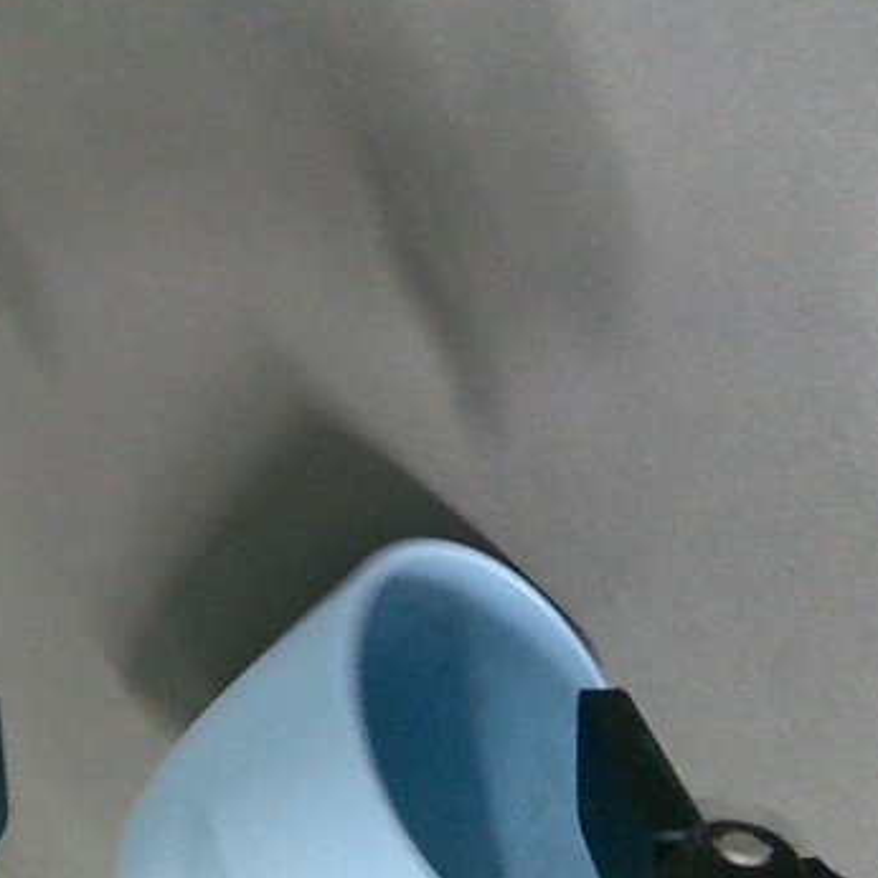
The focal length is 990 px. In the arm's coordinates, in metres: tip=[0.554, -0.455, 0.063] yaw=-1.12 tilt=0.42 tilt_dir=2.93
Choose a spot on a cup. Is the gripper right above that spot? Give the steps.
Cup: at (348, 805)
Where the gripper would land: (302, 735)
Gap right in the picture ≈ 0.011 m
Gap up in the picture ≈ -0.004 m
Picture right, in the arm's axes = (cos(yaw), sin(yaw)) = (cos(-1.12), sin(-1.12)) = (0.436, -0.900)
Picture up, in the arm's axes = (-sin(yaw), cos(yaw)) = (0.900, 0.436)
Move = gap right * picture right + gap up * picture up = 0.011 * (0.436, -0.900) + (-0.004) * (0.900, 0.436) = (0.001, -0.012) m
Goal = tip + move = (0.554, -0.455) + (0.001, -0.012) = (0.555, -0.467) m
Distance to move = sqrt(0.001^2 + (-0.012)^2) = 0.012 m
Lined up (within 0.02 m)? 0.012 < 0.02, so yes
